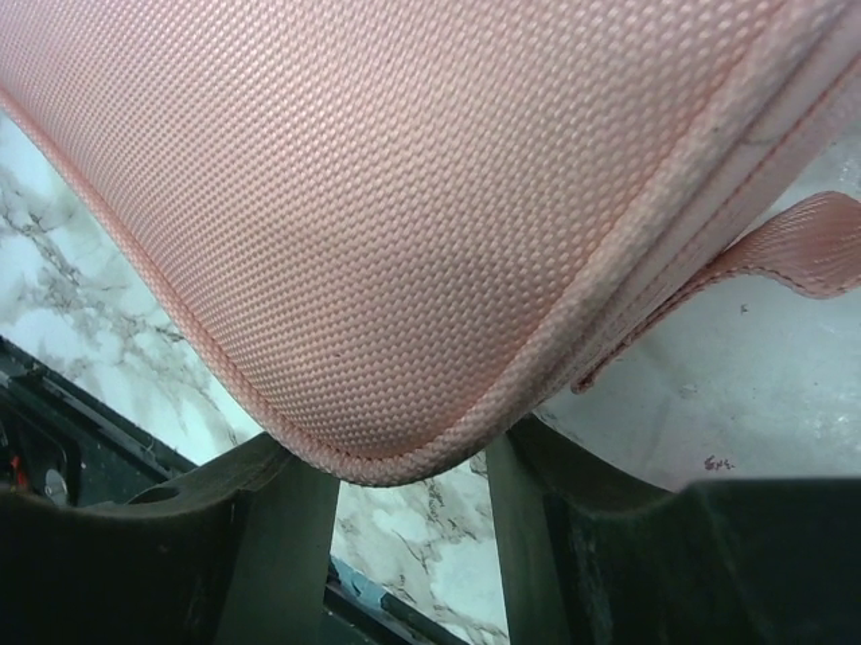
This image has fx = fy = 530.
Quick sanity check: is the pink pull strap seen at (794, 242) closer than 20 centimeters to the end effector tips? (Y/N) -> Y
